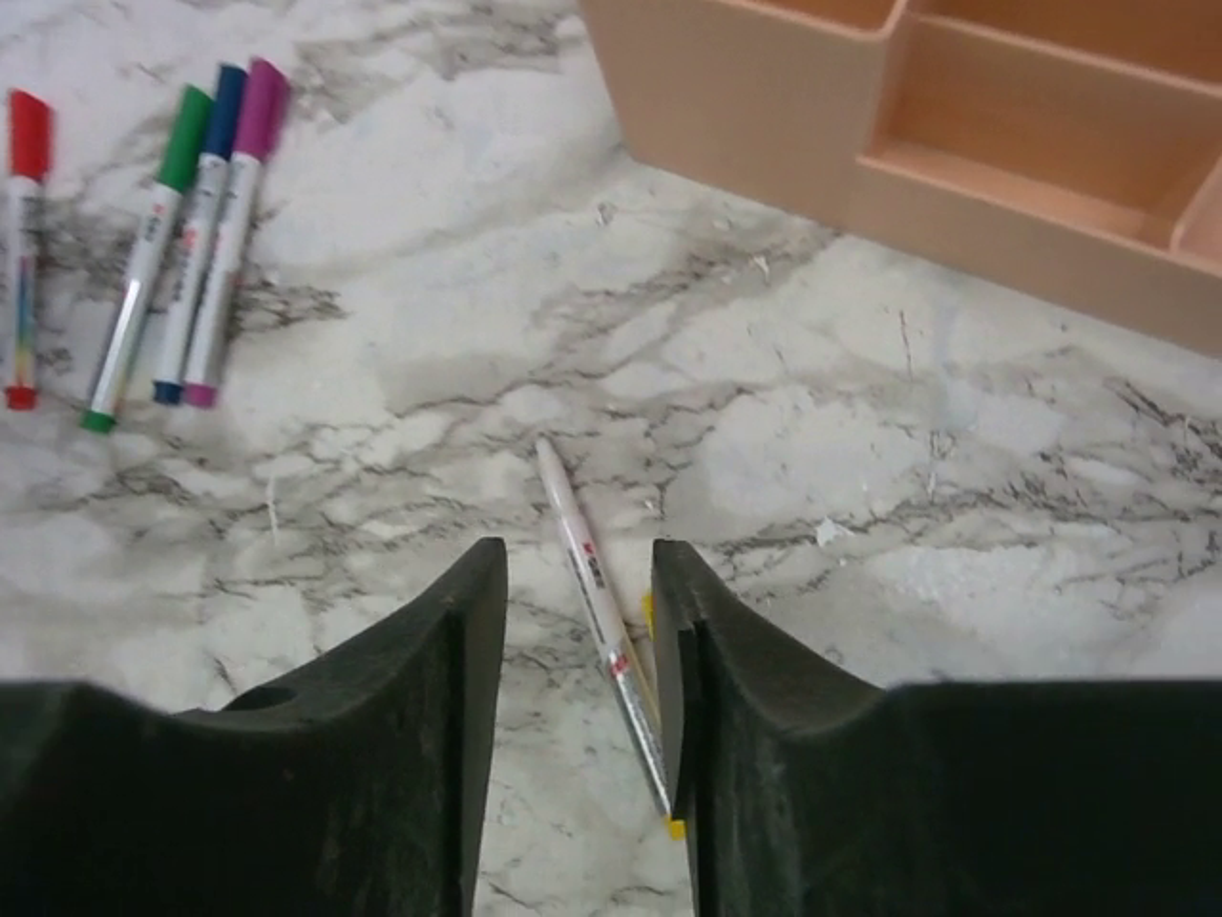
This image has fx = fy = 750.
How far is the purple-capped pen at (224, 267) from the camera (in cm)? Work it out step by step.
Physical span ≈ 13.8 cm
Edge pixels: (192, 403), (272, 67)
Apparent span = √((272 − 192)² + (403 − 67)²) = 345 px
Depth = focal length × physical span / apparent span = 750 × 13.8 / 345 = 30.0 cm
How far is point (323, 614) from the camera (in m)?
0.26
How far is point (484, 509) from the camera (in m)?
0.25
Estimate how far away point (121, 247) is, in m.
0.31
